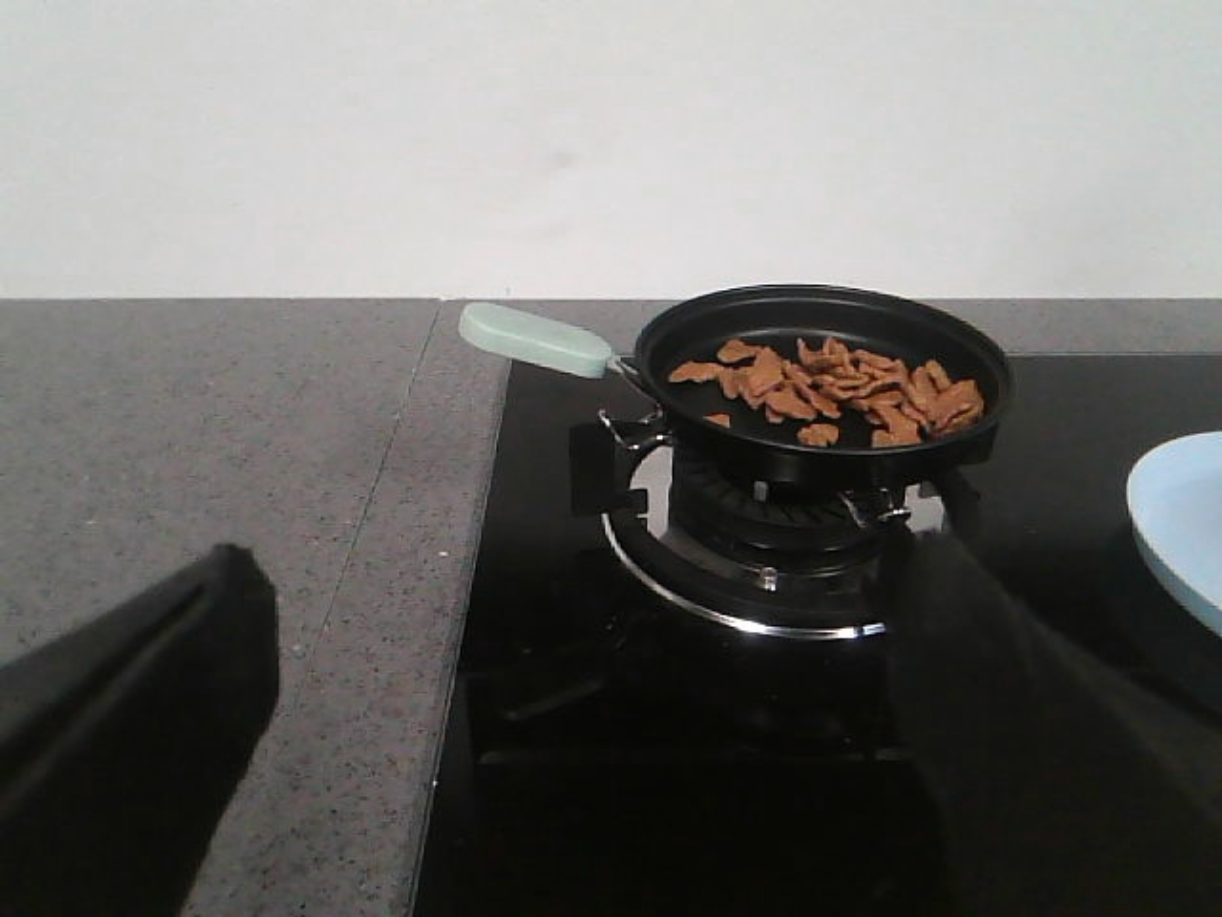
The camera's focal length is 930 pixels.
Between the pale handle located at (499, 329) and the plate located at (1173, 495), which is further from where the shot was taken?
The plate.
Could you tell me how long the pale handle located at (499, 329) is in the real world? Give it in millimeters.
Around 64 millimeters.
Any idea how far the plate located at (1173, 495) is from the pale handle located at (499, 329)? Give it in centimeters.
Around 32.8 centimeters.
